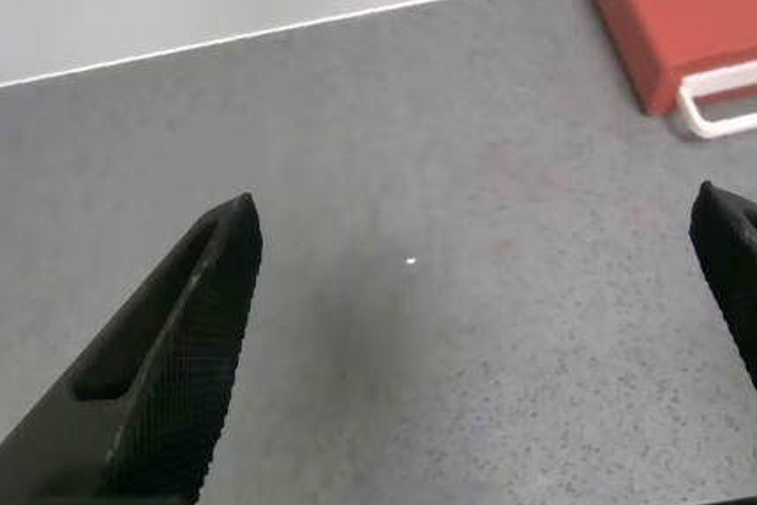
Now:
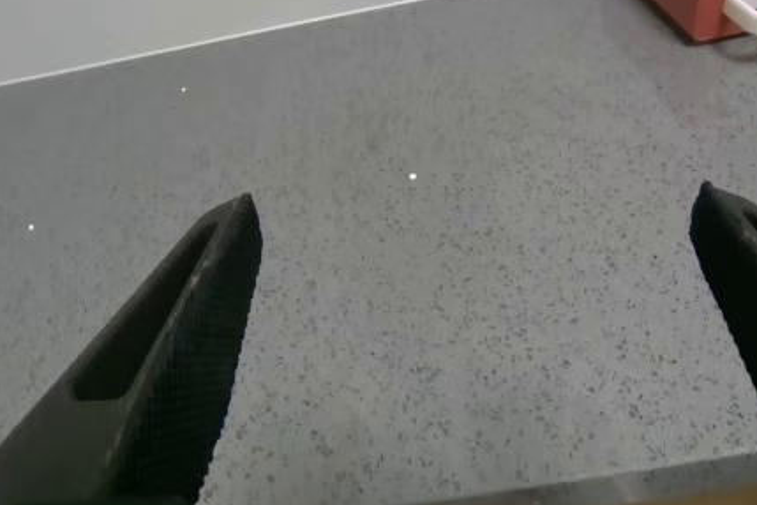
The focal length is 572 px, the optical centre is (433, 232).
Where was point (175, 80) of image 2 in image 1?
[169, 107]
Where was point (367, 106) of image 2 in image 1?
[364, 168]
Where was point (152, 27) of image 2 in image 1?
[130, 38]
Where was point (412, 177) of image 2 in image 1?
[411, 263]
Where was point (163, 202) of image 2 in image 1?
hidden
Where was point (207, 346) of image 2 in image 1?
on the gripper
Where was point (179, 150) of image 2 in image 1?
[199, 211]
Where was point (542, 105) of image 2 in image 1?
[516, 182]
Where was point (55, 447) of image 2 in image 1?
on the gripper
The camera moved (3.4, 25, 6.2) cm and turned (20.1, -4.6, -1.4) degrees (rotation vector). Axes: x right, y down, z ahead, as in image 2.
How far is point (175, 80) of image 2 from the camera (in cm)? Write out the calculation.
In image 1: (169, 107)
Lens distortion: small
Without the rotation = (169, 107) rotated by (-20.1, 4.6, 1.4) degrees = (227, 305)
Shift in y = 305 - 80 = 225 px
Pixels from centre = 305 - 232 = 73 px
Depth = (focal length * move down - pixels from centre * move ahead) / shift = (572 * 25 - 73 * 6.2) / 225 = (14300 - 452.6) / 225 = 13847.4 / 225 = 61.5 cm
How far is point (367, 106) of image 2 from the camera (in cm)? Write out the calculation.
In image 1: (364, 168)
Lens distortion: small
Without the rotation = (364, 168) rotated by (-20.1, 4.6, 1.4) degrees = (409, 370)
Shift in y = 370 - 106 = 264 px
Pixels from centre = 370 - 232 = 138 px
Depth = (focal length * move down - pixels from centre * move ahead) / shift = (572 * 25 - 138 * 6.2) / 264 = (14300 - 855.6) / 264 = 13444.4 / 264 = 50.9 cm
